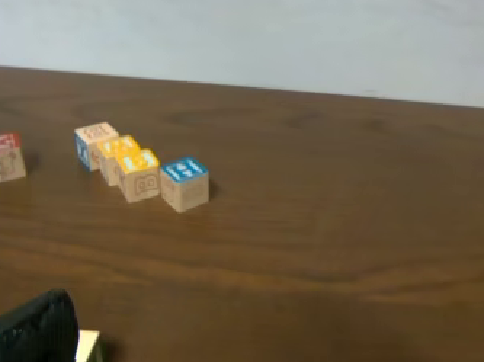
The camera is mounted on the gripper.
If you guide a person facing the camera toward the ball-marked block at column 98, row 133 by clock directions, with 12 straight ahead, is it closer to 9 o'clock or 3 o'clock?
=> 3 o'clock
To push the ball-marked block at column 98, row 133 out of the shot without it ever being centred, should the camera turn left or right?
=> right
